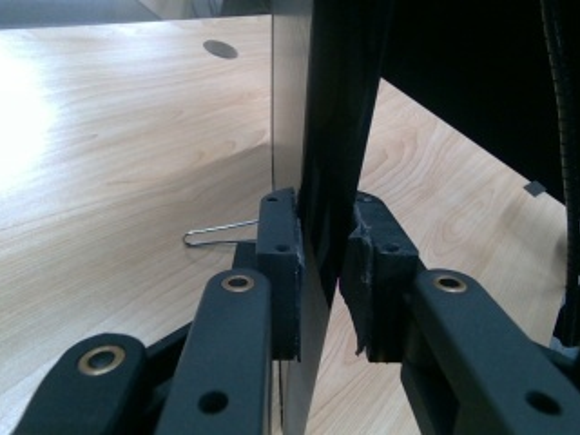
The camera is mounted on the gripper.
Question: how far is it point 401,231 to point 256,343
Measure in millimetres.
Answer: Looks like 46 millimetres.

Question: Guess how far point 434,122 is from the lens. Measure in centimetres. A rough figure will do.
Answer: About 62 centimetres from the camera.

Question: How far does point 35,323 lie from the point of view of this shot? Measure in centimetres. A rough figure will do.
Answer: 22 centimetres, roughly.

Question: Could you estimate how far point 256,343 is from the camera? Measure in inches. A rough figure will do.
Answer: Roughly 2 inches from the viewpoint.

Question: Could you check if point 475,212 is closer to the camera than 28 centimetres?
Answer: no

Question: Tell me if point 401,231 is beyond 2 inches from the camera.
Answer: yes

